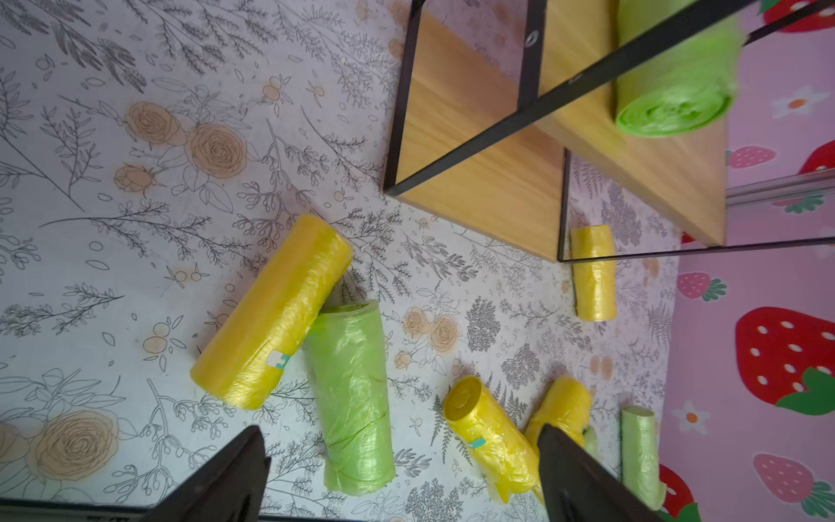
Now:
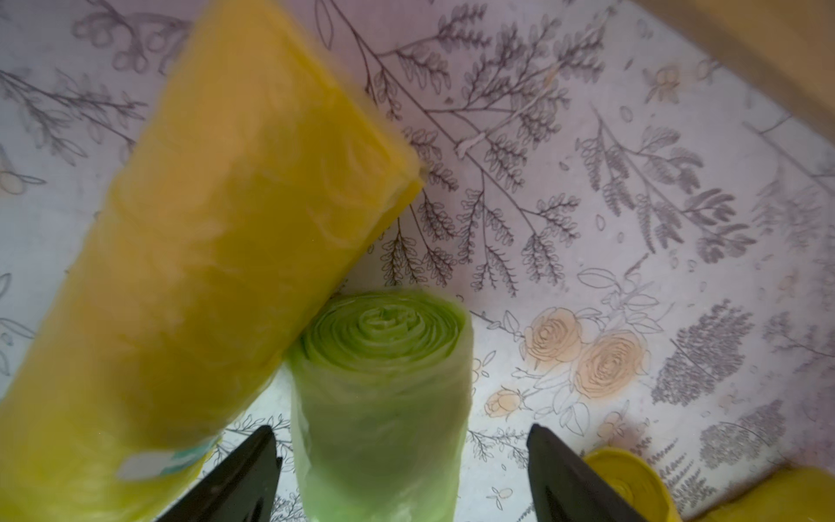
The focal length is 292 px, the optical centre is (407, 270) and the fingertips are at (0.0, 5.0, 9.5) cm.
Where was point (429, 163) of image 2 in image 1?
[352, 254]
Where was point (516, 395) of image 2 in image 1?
[407, 354]
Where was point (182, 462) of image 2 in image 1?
[281, 363]
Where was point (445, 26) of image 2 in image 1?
[350, 214]
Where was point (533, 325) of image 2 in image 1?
[405, 316]
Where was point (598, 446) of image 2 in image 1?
[455, 381]
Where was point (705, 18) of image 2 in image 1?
[426, 206]
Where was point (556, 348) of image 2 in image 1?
[418, 326]
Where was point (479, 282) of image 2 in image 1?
[378, 298]
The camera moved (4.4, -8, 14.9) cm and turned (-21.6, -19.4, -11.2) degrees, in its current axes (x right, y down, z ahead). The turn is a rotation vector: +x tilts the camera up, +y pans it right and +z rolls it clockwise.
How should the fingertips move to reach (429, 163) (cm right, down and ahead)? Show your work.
Match in image 1: (352, 254)
Lens distortion: small
Corrected for the turn = (352, 254) rotated by (21.6, 19.4, 11.2) degrees = (468, 134)
Parallax in x = 468 − 429 = 39 px
Pixels from centre = 468 − 407 = 61 px
Depth = (focal length × move right − pixels from centre × move ahead) / parallax = (292 × 4.4 − 61 × 14.9) / 39 = (1284.8 − 908.9) / 39 = 375.9 / 39 = 9.6 cm
Right of the camera ≈ 0.7 cm
Down from the camera ≈ -3.3 cm
From the fingertips = (right, down, depth) − fingertips = (0.7, -3.3, 9.6) − (0.0, 5.0, 9.5) = (0.7, -8.3, 0.1) cm
Between the fingers? no
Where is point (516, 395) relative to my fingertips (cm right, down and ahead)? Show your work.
Match in image 1: (407, 354)
Lens distortion: small
Corrected for the turn = (407, 354) rotated by (21.6, 19.4, 11.2) degrees = (502, 251)
Parallax in y = 251 − 395 = -144 px
Pixels from centre = 251 − 270 = -19 px
Depth = (focal length × move down − pixels from centre × move ahead) / parallax = (292 × (-8) − (-19) × 14.9) / (-144) = (-2336 − (-283.1)) / (-144) = -2052.9 / (-144) = 14.3 cm
Right of the camera ≈ 5.4 cm
Down from the camera ≈ 5.7 cm
From the fingertips = (right, down, depth) − fingertips = (5.4, 5.7, 14.3) − (0.0, 5.0, 9.5) = (5.4, 0.7, 4.8) cm
Between the fingers? no
